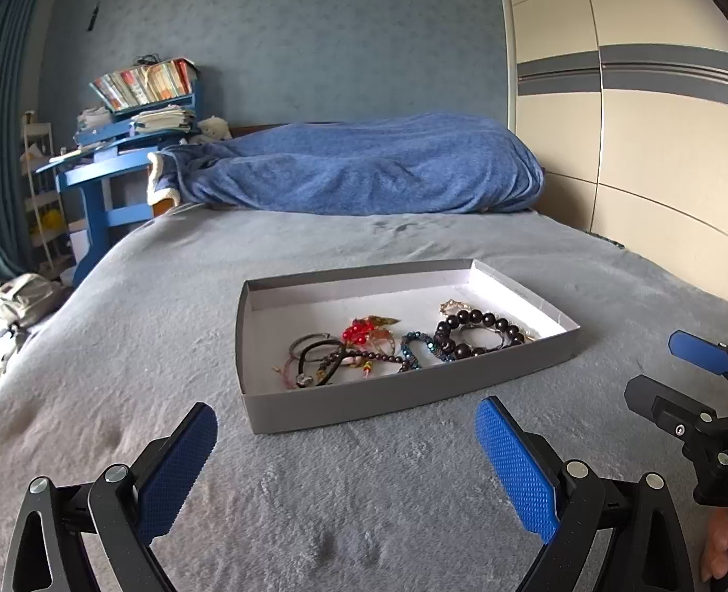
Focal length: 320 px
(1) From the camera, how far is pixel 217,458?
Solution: roughly 0.165 m
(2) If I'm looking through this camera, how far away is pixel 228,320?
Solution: roughly 0.322 m
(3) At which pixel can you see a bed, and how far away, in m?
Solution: 295,518, 0.133 m
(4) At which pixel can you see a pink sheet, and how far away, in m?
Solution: can't see any pink sheet
